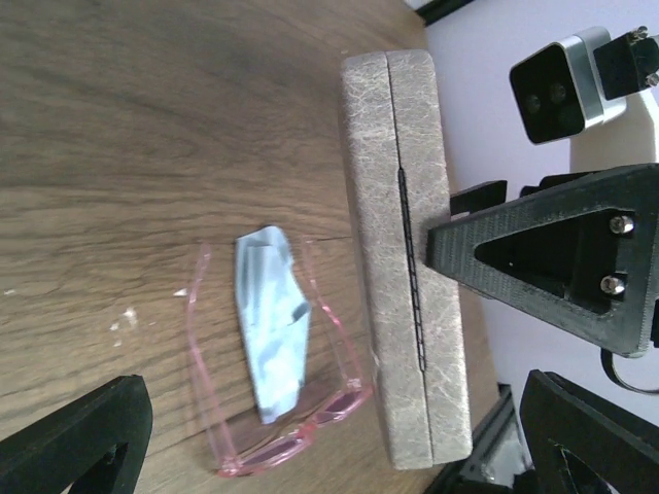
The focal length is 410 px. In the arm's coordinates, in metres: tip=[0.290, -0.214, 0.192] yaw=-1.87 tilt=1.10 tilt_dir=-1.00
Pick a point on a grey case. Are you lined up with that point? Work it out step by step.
Grey case: pixel (396, 182)
Spot straight below the gripper: (57, 390)
Gap right in the image ≈ 0.036 m
Gap up in the image ≈ 0.071 m
Image right, in the arm's axes = (cos(yaw), sin(yaw)) = (cos(-1.87), sin(-1.87)) = (-0.295, -0.956)
Image up, in the arm's axes = (-sin(yaw), cos(yaw)) = (0.956, -0.295)
Move = gap right × image right + gap up × image up = 0.036 × (-0.295, -0.956) + 0.071 × (0.956, -0.295) = (0.057, -0.055) m
Goal = tip + move = (0.290, -0.214) + (0.057, -0.055) = (0.347, -0.269) m
Distance to move = √(0.057² + (-0.055)²) = 0.079 m
Lined up (within 0.02 m)? 0.079 ≥ 0.02, so no
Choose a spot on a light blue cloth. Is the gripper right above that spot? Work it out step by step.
Light blue cloth: pixel (273, 306)
Spot straight below the gripper: (57, 390)
Gap right in the image ≈ 0.141 m
Gap up in the image ≈ 0.061 m
Image right, in the arm's axes = (cos(yaw), sin(yaw)) = (cos(-1.87), sin(-1.87)) = (-0.295, -0.956)
Image up, in the arm's axes = (-sin(yaw), cos(yaw)) = (0.956, -0.295)
Move = gap right × image right + gap up × image up = 0.141 × (-0.295, -0.956) + 0.061 × (0.956, -0.295) = (0.017, -0.153) m
Goal = tip + move = (0.290, -0.214) + (0.017, -0.153) = (0.307, -0.367) m
Distance to move = √(0.017² + (-0.153)²) = 0.154 m
Lined up (within 0.02 m)? 0.154 ≥ 0.02, so no
